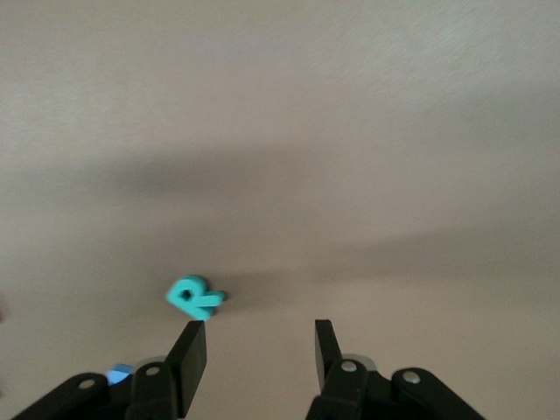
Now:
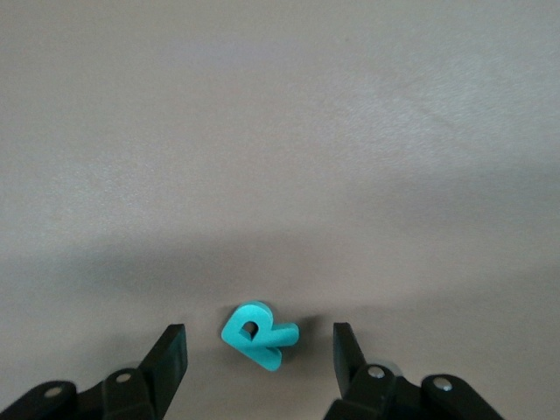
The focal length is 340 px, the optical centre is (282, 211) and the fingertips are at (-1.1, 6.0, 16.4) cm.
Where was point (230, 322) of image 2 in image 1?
[172, 289]
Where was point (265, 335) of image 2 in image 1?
[197, 299]
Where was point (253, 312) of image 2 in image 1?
[189, 284]
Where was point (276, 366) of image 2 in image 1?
[204, 318]
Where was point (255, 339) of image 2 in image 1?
[190, 300]
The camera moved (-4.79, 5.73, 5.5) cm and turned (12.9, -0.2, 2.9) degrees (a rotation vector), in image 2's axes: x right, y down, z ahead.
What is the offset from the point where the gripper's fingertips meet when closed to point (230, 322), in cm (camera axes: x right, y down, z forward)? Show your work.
Match in image 1: (172, 289)
Lens distortion: small
Corrected for the turn = (172, 289) rotated by (-12.9, 0.2, -2.9) degrees = (171, 381)
Disparity in x = 171 − 230 = -59 px
Pixels from centre = 171 − 282 = -111 px
Depth = (focal length × move right − pixels from centre × move ahead) ÷ disparity = (340 × (-4.79) − (-111) × 5.5) ÷ (-59) = (-1628.6 − (-610.5)) ÷ (-59) = -1018.1 ÷ (-59) = 17.3 cm
Right of the camera = (x − centre x) × depth ÷ focal length = (230 − 282) × 17.3 ÷ 340 = -2.6 cm
Down from the camera = (y − centre y) × depth ÷ focal length = (322 − 211) × 17.3 ÷ 340 = 5.6 cm
Offset = (right, down, depth) − fingertips = (-2.6, 5.6, 17.3) − (-1.1, 6.0, 16.4) = (-1.5, -0.4, 0.9) cm
Between the fingers? maybe
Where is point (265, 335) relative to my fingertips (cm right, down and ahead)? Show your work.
Match in image 1: (197, 299)
Lens distortion: small
Corrected for the turn = (197, 299) rotated by (-12.9, 0.2, -2.9) degrees = (198, 392)
Disparity in x = 198 − 265 = -67 px
Pixels from centre = 198 − 282 = -84 px
Depth = (focal length × move right − pixels from centre × move ahead) ÷ disparity = (340 × (-4.79) − (-84) × 5.5) ÷ (-67) = (-1628.6 − (-462)) ÷ (-67) = -1166.6 ÷ (-67) = 17.4 cm
Right of the camera = (x − centre x) × depth ÷ focal length = (265 − 282) × 17.4 ÷ 340 = -0.9 cm
Down from the camera = (y − centre y) × depth ÷ focal length = (335 − 211) × 17.4 ÷ 340 = 6.3 cm
Offset = (right, down, depth) − fingertips = (-0.9, 6.3, 17.4) − (-1.1, 6.0, 16.4) = (0.2, 0.3, 1.0) cm
Between the fingers? maybe
